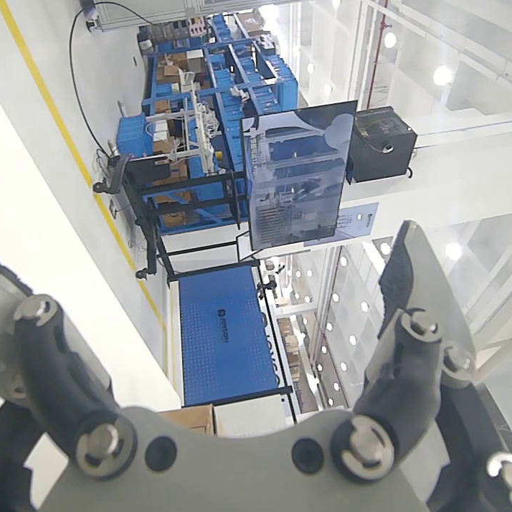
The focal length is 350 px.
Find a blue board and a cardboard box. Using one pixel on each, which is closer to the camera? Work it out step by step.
Blue board: pixel (223, 336), depth: about 369.8 cm
Cardboard box: pixel (194, 418), depth: about 38.1 cm
Compare the depths: 38.1 < 369.8
Answer: cardboard box
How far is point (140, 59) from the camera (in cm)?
440.2
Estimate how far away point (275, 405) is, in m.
3.14
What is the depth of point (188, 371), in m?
3.47
